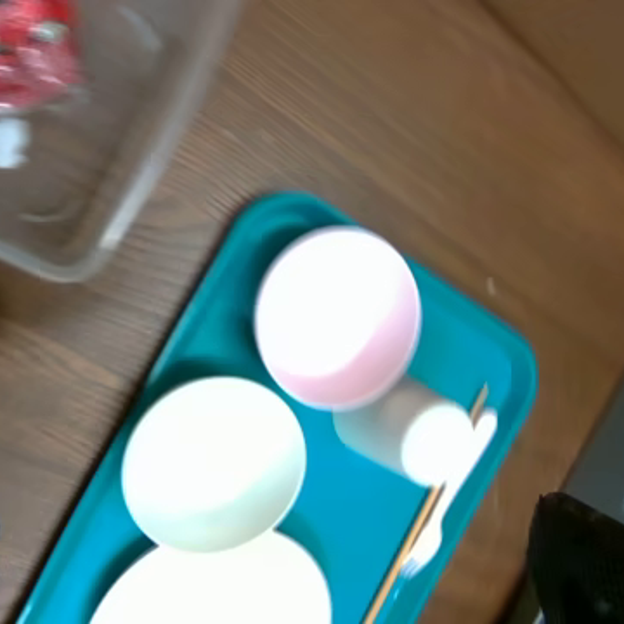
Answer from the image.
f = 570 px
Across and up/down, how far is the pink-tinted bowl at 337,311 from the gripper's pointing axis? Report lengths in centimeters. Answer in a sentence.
To center the pink-tinted bowl at 337,311 on the tool axis, the gripper moves 5.3 cm to the right and 10.8 cm down.
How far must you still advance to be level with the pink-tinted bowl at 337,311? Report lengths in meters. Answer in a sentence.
In the pointing direction, the distance still to close between the jaws and the pink-tinted bowl at 337,311 is 0.301 m.
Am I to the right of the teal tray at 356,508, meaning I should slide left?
No
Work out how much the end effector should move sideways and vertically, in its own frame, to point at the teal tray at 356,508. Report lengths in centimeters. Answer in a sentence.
The sideways and vertical offset from the gripper's axis to the teal tray at 356,508 is 7.4 cm to the right and 27.0 cm down.
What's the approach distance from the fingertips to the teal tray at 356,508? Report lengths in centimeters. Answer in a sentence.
The fingertips would draw even with the teal tray at 356,508 after a forward move of 26.9 cm.
